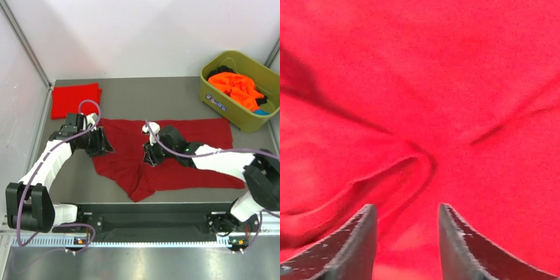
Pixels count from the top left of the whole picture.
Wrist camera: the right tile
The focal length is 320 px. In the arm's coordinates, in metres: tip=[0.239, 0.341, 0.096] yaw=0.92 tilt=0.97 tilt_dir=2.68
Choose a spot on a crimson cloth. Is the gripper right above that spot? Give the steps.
Crimson cloth: pixel (519, 93)
Spot straight below the gripper: (437, 203)
Offset right in the picture: about 0.056 m
Offset up in the picture: about 0.074 m
Picture right, in the arm's axes = (cos(yaw), sin(yaw)) = (cos(0.92), sin(0.92)) = (0.606, 0.796)
Picture up, in the arm's axes = (-sin(yaw), cos(yaw)) = (-0.796, 0.606)
Move = offset right * picture right + offset up * picture up = 0.056 * (0.606, 0.796) + 0.074 * (-0.796, 0.606) = (-0.025, 0.089) m
Target = tip + move = (0.239, 0.341) + (-0.025, 0.089) = (0.214, 0.430) m
Distance to move = sqrt((-0.025)^2 + 0.089^2) = 0.092 m
Lined up (within 0.02 m)? 0.092 >= 0.02, so no
